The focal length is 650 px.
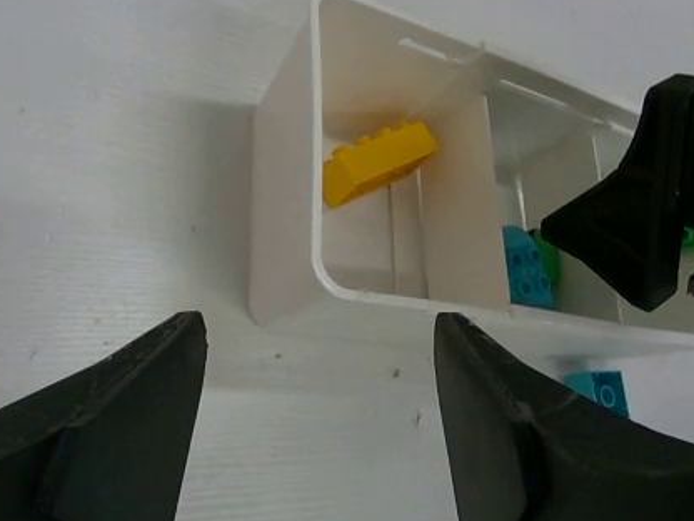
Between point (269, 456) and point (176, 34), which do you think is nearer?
point (269, 456)

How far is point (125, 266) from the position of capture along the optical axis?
0.295 m

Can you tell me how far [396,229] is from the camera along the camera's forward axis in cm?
37.7

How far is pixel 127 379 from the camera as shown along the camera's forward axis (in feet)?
0.328

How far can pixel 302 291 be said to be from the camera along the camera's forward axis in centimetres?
25.4

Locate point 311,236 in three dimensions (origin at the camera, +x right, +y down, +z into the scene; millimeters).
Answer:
(-13, -9, 240)

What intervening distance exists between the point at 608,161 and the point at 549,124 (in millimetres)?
70

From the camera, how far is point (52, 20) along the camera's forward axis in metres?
0.311

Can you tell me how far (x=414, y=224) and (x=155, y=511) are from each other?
11.41 inches

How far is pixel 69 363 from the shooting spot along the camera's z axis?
27.1cm

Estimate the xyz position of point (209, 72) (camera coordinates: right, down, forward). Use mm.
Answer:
(-73, -100, 348)

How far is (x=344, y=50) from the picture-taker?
1.031 ft

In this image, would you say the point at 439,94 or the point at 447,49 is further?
the point at 439,94

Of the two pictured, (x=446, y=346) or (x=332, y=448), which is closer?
(x=446, y=346)

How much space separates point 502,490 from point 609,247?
0.243 m

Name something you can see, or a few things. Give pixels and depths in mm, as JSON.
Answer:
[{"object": "tray", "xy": [286, 212], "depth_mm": 274}]

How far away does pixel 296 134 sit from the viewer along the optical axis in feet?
0.902

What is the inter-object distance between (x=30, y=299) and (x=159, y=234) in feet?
0.207
